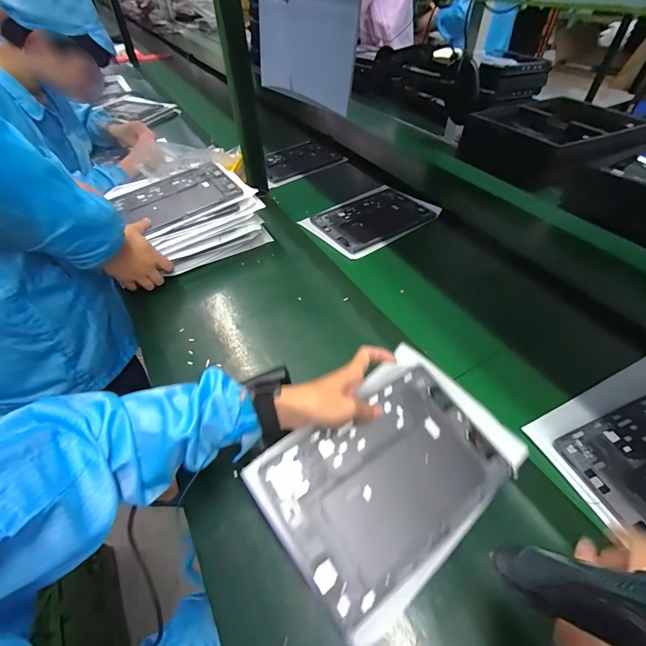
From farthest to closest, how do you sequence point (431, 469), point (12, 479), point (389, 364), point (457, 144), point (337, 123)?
point (337, 123)
point (457, 144)
point (389, 364)
point (431, 469)
point (12, 479)

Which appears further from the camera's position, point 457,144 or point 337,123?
point 337,123

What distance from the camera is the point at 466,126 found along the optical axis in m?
1.10

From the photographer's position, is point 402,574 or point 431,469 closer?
point 402,574

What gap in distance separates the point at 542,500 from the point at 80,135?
1564 mm

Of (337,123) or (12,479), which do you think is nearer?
(12,479)

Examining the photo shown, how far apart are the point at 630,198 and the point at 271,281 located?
0.79m

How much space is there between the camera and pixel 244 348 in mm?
570

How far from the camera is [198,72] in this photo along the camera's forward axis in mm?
2209

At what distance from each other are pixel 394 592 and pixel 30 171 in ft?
1.79

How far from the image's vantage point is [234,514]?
1.319 feet

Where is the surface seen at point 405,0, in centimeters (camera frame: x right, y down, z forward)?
(40.3, -157.0, 167.8)

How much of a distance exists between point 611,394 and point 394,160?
1313mm

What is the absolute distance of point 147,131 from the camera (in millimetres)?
1031

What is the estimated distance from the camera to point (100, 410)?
35.0 cm

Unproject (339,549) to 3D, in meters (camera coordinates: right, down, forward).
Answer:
(0.016, 0.225, 0.343)

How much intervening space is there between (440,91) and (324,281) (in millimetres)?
1061

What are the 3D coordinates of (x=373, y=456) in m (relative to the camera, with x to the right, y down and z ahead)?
(0.059, 0.156, 0.403)

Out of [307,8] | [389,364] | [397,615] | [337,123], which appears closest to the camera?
[397,615]

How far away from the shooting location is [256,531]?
39.1cm

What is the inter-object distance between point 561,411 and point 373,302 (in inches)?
12.66

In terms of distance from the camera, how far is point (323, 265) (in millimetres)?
693

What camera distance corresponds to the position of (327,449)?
0.40 metres
